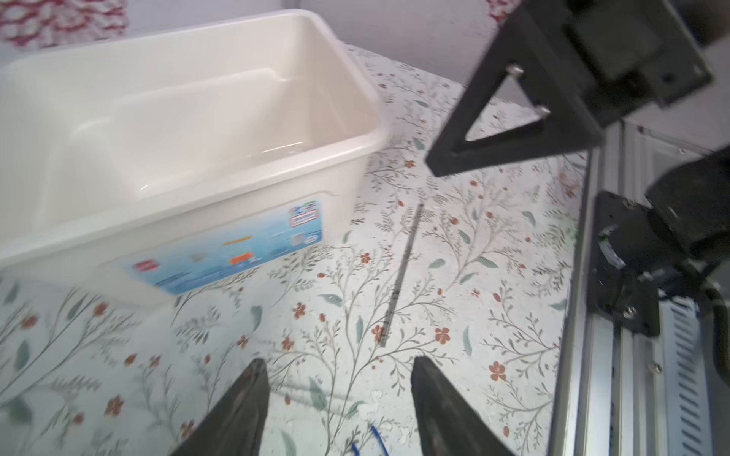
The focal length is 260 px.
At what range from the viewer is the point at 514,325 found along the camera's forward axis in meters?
0.301

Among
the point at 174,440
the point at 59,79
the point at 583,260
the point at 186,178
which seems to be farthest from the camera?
the point at 186,178

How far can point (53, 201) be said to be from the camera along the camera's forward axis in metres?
0.248

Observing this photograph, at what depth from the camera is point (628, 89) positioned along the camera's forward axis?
10.5cm

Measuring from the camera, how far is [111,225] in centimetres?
16.4

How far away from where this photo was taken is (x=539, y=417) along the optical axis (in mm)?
257

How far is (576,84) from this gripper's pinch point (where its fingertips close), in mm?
143

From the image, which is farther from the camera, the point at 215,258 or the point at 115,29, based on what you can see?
the point at 115,29

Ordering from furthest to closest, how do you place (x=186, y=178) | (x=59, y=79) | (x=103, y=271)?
(x=186, y=178)
(x=59, y=79)
(x=103, y=271)

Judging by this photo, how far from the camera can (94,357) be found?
275 millimetres

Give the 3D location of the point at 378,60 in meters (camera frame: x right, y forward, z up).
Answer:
(0.079, 0.584, 0.354)

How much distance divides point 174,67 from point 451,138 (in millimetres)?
332

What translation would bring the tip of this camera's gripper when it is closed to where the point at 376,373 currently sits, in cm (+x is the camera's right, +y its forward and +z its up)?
(3.6, 17.9, -9.8)

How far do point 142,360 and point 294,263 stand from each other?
0.609ft

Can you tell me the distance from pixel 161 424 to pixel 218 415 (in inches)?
10.54

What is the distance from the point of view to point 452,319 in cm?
30.2

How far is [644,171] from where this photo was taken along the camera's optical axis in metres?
0.425

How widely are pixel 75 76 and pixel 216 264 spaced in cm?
24.6

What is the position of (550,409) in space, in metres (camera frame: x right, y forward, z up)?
(0.212, 0.261, -0.175)

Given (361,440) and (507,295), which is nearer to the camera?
(361,440)

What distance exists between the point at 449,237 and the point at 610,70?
0.272m

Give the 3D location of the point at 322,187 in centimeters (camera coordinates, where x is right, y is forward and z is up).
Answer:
(-2.0, 23.8, 3.3)

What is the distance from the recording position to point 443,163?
159 millimetres

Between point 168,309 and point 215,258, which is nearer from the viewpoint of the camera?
point 215,258

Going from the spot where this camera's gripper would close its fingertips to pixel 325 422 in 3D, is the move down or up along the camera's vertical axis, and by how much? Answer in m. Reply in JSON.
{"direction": "down", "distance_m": 0.131}

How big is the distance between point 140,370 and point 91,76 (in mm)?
305

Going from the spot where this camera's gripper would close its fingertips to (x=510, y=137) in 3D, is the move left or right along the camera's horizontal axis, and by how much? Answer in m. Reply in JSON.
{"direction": "right", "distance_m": 0.088}
